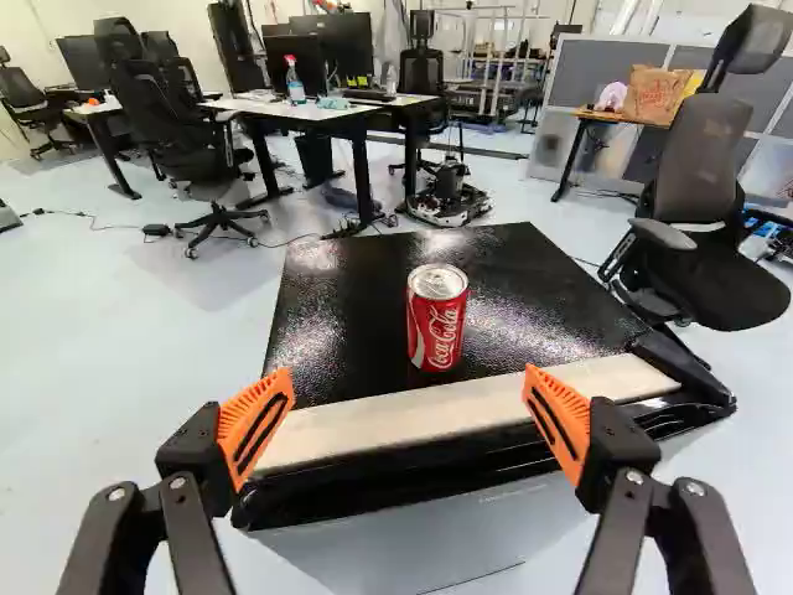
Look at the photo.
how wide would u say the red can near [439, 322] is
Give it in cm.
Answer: Just about 5.4 centimeters.
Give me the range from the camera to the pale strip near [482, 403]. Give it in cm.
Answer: Around 28.6 centimeters.
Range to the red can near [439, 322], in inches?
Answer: About 10.5 inches from the camera.
